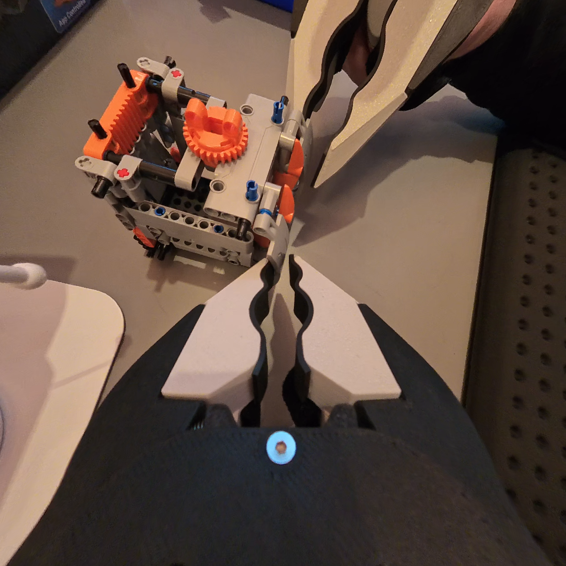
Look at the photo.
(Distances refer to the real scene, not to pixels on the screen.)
**Question:** Distance between the spot at pixel (488, 451) and the spot at pixel (388, 72) please
**Answer:** 262mm

**Question:** The spot at pixel (151, 329) or the spot at pixel (388, 279), which one's closer?
**Answer:** the spot at pixel (151, 329)

**Question:** Can you measure the spot at pixel (382, 187) to the spot at pixel (361, 199)?
**Answer:** 29mm

**Question:** I'm trying to figure out if the spot at pixel (361, 199) or the spot at pixel (176, 82) is closer to the camera. Which?
**Answer:** the spot at pixel (176, 82)

**Question:** Which is nearer in depth, the spot at pixel (382, 187) or the spot at pixel (388, 72)?
**Answer:** the spot at pixel (388, 72)

**Question:** What's the range from the camera to the spot at pixel (488, 451)?
**Answer:** 178mm

**Question:** What distance is there between the spot at pixel (151, 329) and the spot at pixel (388, 279)?
**Answer:** 204mm

